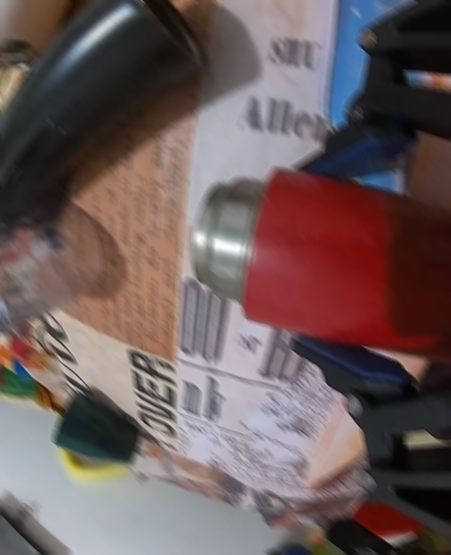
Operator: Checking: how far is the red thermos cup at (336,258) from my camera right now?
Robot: 0.076 m
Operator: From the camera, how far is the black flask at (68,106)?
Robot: 0.085 m
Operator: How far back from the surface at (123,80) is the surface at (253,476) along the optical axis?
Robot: 0.159 m
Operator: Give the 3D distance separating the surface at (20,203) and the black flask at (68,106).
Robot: 0.086 m
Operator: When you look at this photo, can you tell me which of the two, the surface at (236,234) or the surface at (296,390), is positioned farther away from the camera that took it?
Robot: the surface at (296,390)
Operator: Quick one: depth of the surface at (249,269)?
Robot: 0.082 m
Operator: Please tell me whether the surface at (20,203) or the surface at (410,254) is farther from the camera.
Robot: the surface at (20,203)
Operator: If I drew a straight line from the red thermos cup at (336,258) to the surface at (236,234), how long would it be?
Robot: 0.031 m
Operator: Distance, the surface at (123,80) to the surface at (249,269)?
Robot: 0.087 m
